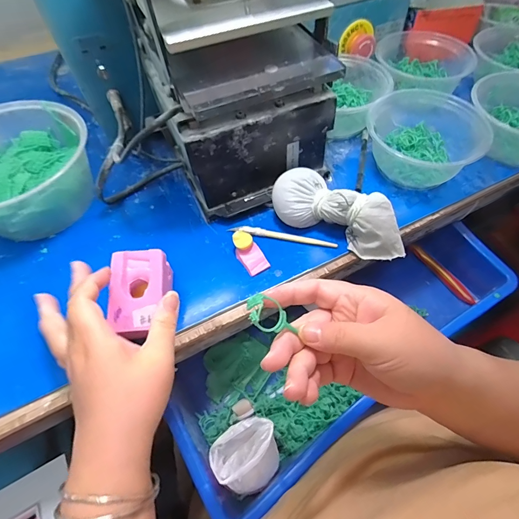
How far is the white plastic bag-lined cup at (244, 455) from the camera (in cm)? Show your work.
Opposite edges: (244, 419), (244, 496)
True size parallel to the image plane: about 7.1 cm
Size in pixels = 496 - 419 = 77 px
Focal length: about 330 px
Depth = focal length * true size / size in pixels = 330 * 7.1 / 77 = 30.4 cm
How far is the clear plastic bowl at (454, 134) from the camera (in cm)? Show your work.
Opposite edges: (368, 133), (493, 133)
True size parallel to the image plane: about 15.3 cm
Size in pixels = 493 - 368 = 125 px
Depth = focal length * true size / size in pixels = 330 * 15.3 / 125 = 40.4 cm
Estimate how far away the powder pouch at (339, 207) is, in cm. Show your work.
Opposite edges: (271, 197), (403, 242)
True size parallel to the image plane: about 14.7 cm
Size in pixels = sqrt((403 - 271)^2 + (242 - 197)^2) = 139 px
Depth = focal length * true size / size in pixels = 330 * 14.7 / 139 = 34.9 cm
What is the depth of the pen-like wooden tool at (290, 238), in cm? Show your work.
Opposite edges: (232, 228), (337, 244)
True size parallel to the image plane: about 11.6 cm
Size in pixels = sqrt((337 - 232)^2 + (244 - 228)^2) = 106 px
Depth = focal length * true size / size in pixels = 330 * 11.6 / 106 = 36.1 cm
